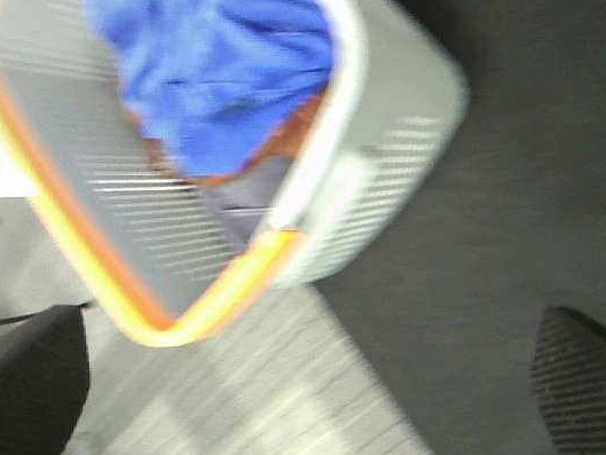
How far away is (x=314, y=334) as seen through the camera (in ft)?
5.284

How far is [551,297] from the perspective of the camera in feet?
1.342

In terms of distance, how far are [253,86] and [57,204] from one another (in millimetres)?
178

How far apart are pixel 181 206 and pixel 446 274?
0.795 ft

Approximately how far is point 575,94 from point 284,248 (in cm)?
23.3

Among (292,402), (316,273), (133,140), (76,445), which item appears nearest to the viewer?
(316,273)

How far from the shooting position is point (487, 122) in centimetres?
42.2

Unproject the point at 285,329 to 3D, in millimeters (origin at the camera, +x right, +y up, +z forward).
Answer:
(-50, -297, 1669)

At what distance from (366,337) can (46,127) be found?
0.333 metres

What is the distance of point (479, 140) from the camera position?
427 mm

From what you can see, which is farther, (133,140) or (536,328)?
(133,140)

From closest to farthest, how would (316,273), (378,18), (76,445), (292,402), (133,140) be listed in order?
1. (378,18)
2. (316,273)
3. (133,140)
4. (292,402)
5. (76,445)

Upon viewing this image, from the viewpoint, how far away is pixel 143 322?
379mm

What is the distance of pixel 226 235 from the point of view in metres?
0.503

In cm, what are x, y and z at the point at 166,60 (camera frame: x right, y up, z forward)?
(-12.3, 15.1, 50.7)

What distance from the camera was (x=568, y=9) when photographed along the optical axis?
0.382 metres

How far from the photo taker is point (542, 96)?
0.397m

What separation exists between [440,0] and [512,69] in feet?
0.265

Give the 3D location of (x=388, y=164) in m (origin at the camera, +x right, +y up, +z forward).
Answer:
(0.057, 0.042, 0.372)

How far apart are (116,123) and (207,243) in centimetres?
16.8

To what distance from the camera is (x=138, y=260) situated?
432 millimetres

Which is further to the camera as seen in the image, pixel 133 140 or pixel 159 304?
pixel 133 140
